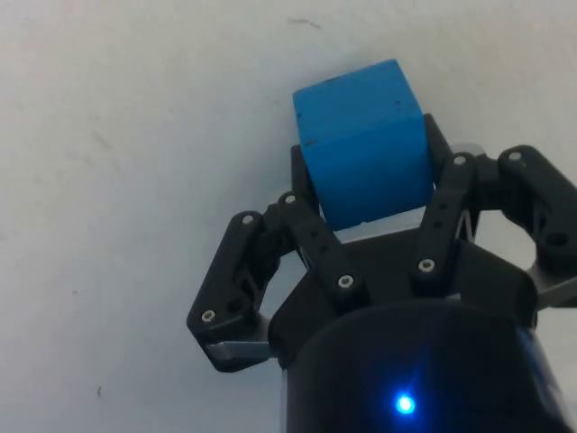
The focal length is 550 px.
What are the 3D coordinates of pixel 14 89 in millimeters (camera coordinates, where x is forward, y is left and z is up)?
(284, 141, 70)

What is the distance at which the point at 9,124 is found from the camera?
29.6 centimetres

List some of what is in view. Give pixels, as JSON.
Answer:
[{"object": "large blue block", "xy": [362, 143]}]

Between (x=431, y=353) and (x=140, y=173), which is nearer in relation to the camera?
(x=431, y=353)

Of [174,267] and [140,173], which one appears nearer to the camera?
[140,173]

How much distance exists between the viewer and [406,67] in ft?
0.938

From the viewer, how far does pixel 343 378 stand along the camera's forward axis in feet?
0.364

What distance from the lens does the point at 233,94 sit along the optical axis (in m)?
0.290

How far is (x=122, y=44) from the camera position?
0.893ft

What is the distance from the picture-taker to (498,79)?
0.961 ft

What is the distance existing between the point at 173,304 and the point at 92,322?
6.1 centimetres

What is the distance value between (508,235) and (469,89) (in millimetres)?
115

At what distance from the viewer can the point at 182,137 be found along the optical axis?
0.305m

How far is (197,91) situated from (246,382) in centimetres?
25.3

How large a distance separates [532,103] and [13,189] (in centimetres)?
29.8

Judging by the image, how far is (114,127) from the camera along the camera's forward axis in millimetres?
300

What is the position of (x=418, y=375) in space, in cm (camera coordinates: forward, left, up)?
(10.6, -2.5, -2.9)

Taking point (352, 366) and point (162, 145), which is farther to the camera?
point (162, 145)
